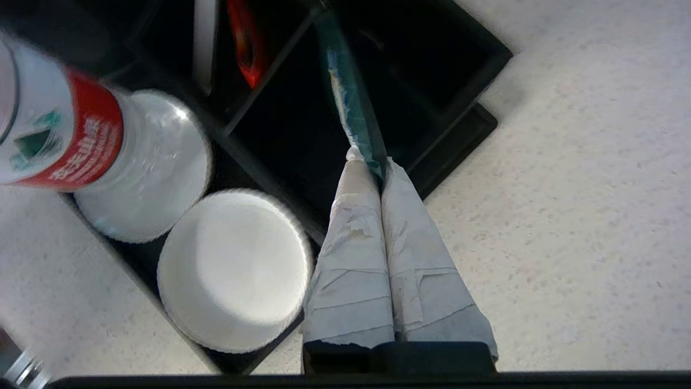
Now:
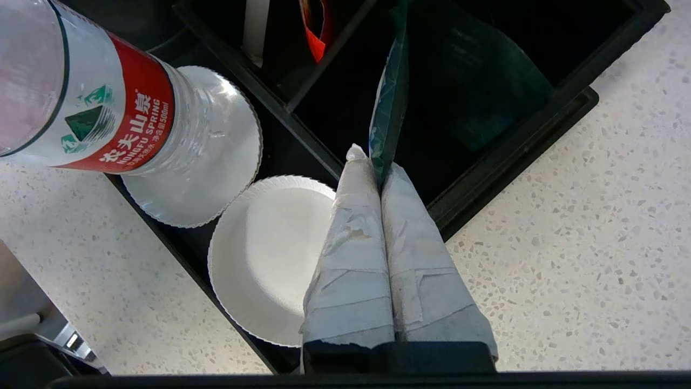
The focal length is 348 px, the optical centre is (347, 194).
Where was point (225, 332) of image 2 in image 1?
[175, 343]
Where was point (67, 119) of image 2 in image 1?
[15, 141]
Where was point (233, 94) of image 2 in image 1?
[183, 118]
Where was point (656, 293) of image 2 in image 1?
[558, 289]
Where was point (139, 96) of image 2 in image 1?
[87, 121]
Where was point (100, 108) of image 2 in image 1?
[48, 131]
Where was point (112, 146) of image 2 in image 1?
[60, 165]
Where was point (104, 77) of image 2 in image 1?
[53, 104]
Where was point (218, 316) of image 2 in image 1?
[168, 328]
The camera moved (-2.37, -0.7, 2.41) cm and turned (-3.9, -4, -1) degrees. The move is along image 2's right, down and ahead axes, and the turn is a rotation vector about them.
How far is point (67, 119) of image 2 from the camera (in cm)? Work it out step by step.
Same point in image 1: (15, 141)
Lens distortion: small
Corrected for the turn = (15, 141) rotated by (3.9, 4, 1) degrees = (56, 115)
Parallax in x = 56 − 67 = -11 px
Pixels from centre = 56 − 347 = -291 px
Depth = (focal length × move right − pixels from centre × move ahead) ÷ parallax = (348 × (-2.37) − (-291) × 2.41) ÷ (-11) = (-824.76 − (-701.31)) ÷ (-11) = -123.45 ÷ (-11) = 11.2 cm
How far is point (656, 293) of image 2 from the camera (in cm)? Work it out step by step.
Same point in image 1: (558, 289)
Lens distortion: small
Corrected for the turn = (558, 289) rotated by (3.9, 4, 1) degrees = (587, 272)
Parallax in x = 587 − 656 = -69 px
Pixels from centre = 587 − 347 = 240 px
Depth = (focal length × move right − pixels from centre × move ahead) ÷ parallax = (348 × (-2.37) − 240 × 2.41) ÷ (-69) = (-824.76 − 578.4) ÷ (-69) = -1403.16 ÷ (-69) = 20.3 cm
